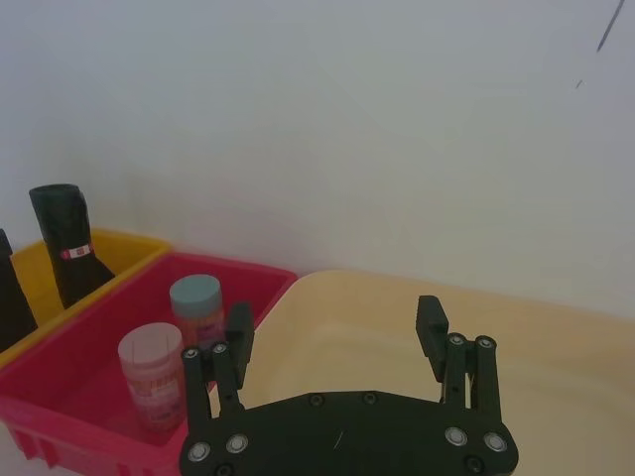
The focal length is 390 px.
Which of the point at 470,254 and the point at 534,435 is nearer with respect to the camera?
the point at 534,435

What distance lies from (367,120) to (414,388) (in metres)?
0.263

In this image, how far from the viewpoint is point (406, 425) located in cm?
10.3

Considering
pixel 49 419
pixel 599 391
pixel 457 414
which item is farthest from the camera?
pixel 599 391

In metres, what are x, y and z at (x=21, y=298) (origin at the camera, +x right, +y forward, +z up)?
(-0.294, 0.381, -0.060)

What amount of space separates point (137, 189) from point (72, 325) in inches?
7.86

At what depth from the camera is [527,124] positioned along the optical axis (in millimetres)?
314

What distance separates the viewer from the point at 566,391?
36.5 cm

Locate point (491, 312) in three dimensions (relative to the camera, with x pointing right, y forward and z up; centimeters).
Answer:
(17.2, 38.7, -7.5)

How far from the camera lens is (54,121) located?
0.494m

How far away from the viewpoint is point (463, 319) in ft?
1.315

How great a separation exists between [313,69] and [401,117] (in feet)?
0.306

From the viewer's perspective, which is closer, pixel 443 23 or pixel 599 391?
pixel 443 23

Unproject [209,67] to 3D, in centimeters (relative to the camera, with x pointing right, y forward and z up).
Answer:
(-11.2, 39.5, 17.4)

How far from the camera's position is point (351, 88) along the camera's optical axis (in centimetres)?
35.3

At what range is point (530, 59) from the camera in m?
0.294

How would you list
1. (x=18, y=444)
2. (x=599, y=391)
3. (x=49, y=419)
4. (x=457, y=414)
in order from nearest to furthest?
(x=457, y=414) → (x=49, y=419) → (x=18, y=444) → (x=599, y=391)

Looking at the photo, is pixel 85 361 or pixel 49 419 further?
pixel 85 361

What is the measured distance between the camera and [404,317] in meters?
0.425

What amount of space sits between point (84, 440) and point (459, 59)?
388mm

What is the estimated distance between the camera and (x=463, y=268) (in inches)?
15.52

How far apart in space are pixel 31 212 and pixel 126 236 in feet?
0.612

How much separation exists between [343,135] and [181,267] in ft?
0.845
